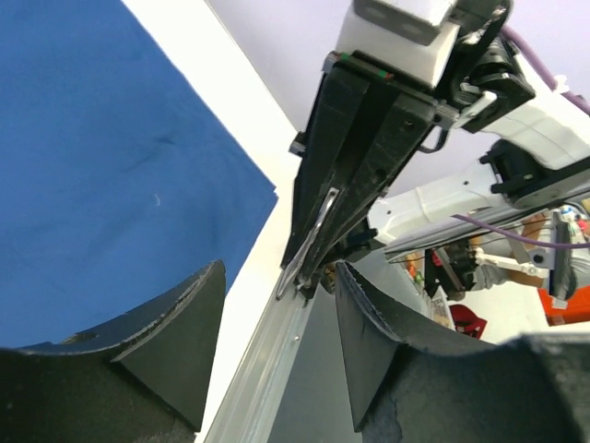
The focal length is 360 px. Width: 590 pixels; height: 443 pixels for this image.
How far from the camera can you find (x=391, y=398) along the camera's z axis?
2.52 inches

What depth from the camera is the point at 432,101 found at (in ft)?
0.616

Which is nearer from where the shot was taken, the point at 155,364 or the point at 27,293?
the point at 155,364

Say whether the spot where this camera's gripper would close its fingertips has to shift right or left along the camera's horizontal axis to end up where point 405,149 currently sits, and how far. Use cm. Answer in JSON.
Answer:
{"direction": "right", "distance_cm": 6.6}

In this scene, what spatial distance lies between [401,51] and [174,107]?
42.6 centimetres

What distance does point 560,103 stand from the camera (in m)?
0.362

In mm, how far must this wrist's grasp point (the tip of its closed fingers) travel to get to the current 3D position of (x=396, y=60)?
124

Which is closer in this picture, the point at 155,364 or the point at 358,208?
the point at 155,364

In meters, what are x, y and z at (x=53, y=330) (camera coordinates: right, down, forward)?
(-0.213, 0.093, 0.319)

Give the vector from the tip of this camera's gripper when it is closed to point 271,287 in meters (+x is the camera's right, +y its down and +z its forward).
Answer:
(-0.029, 0.080, 0.425)

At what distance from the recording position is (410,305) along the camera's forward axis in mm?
991

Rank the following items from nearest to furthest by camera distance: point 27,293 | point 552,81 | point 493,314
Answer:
point 27,293 < point 552,81 < point 493,314

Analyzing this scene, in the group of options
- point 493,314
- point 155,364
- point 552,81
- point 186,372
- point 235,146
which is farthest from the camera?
point 493,314

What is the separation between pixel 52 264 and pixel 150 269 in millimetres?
101

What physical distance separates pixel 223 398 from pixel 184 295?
386 mm

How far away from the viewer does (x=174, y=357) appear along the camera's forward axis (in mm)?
86

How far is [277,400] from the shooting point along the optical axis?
0.502m

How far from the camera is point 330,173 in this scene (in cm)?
21.6

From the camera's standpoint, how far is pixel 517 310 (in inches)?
85.05

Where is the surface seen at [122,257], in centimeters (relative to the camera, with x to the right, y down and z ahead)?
(-18.5, 3.5, 39.1)

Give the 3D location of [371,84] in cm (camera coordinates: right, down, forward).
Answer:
(4.1, -7.5, 19.2)

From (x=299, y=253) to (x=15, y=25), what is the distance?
41.2 centimetres

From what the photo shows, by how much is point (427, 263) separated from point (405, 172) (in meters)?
0.652

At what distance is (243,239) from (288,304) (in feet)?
0.434

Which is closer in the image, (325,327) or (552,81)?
(552,81)

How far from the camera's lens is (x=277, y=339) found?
0.545m

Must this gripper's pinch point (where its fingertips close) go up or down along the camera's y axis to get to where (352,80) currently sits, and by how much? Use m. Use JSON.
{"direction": "up", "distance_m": 0.094}
